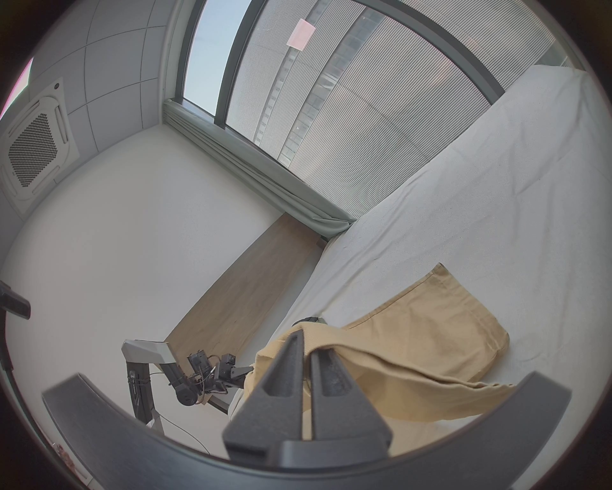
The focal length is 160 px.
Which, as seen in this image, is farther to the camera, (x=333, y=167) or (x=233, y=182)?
(x=233, y=182)

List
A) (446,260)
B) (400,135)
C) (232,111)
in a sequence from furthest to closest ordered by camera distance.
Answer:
(232,111), (400,135), (446,260)

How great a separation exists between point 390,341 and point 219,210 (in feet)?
4.501

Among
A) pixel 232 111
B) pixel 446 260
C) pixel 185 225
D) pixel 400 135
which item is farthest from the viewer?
pixel 232 111

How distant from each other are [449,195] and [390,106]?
0.730 meters

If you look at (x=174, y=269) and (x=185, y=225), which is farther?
(x=185, y=225)

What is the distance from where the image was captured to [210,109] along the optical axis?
1283mm

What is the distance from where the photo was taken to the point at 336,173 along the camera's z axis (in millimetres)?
1158

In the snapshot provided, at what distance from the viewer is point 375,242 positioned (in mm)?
687

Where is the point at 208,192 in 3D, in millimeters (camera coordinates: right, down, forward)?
(-822, -452, 1257)

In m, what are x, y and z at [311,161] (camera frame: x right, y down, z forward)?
(0.051, -0.645, 1.181)

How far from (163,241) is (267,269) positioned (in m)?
0.766

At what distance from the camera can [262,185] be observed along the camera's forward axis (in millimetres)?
1337

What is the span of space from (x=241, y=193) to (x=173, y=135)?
1.231m

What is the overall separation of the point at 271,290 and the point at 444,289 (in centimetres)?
99.3

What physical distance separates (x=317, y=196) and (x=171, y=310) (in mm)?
1263

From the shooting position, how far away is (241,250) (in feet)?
3.822

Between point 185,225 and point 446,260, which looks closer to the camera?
point 446,260

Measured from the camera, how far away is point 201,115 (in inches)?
47.77

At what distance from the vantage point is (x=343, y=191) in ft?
4.017

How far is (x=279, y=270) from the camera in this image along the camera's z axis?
1.183 m

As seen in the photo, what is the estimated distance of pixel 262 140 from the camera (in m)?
1.242

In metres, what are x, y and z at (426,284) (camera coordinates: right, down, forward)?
(0.266, 0.085, 0.305)
